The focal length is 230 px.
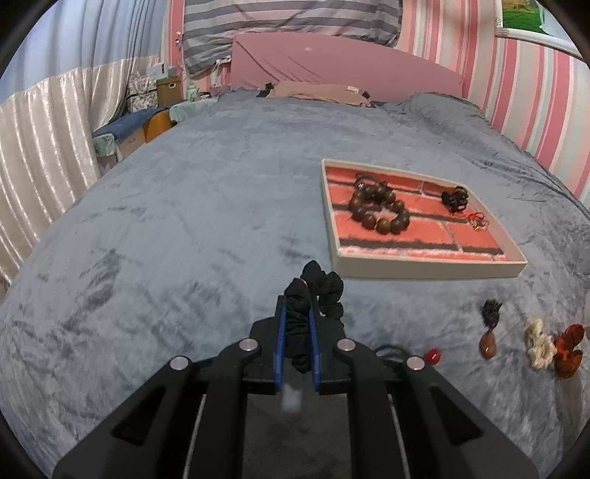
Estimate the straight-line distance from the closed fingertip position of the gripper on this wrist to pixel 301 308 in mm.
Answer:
21

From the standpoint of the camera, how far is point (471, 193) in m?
0.37

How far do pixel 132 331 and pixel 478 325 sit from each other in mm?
363

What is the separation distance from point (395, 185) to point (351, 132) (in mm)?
373

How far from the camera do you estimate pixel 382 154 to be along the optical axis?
0.54 meters

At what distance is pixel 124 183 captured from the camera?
0.36 metres

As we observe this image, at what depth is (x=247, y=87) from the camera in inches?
58.32

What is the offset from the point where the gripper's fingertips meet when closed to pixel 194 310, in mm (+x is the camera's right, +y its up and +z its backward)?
(-94, -29, -60)

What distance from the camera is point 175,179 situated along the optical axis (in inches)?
14.67

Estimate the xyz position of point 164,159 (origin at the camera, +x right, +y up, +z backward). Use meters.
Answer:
(-0.309, 0.194, -0.446)

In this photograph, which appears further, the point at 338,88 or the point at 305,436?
the point at 338,88

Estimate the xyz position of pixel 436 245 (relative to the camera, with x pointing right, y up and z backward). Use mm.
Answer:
(203, -5, -283)

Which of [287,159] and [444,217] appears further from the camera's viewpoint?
[287,159]

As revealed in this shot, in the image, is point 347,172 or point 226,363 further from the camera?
point 347,172

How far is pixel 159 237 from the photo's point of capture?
0.843 ft

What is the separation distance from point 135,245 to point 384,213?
0.36 meters

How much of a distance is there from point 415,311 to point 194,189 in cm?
36.3

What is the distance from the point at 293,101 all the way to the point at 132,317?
126.2 cm

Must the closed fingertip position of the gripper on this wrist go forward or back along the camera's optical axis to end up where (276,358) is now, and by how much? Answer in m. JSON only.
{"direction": "back", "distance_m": 0.064}

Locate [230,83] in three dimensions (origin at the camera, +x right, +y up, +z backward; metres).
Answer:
(-0.534, 1.296, -1.475)

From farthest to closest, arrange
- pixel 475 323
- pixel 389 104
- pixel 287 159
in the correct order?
pixel 389 104 → pixel 287 159 → pixel 475 323

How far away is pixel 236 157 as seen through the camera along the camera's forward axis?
45.5cm

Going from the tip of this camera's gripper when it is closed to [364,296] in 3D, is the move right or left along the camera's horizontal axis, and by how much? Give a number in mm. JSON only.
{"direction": "right", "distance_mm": 69}

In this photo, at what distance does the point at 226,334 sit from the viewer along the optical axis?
6.99 inches

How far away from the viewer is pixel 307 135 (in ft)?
2.00

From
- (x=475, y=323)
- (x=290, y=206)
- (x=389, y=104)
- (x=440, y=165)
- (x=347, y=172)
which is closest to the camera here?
(x=475, y=323)

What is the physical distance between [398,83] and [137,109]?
2117 millimetres
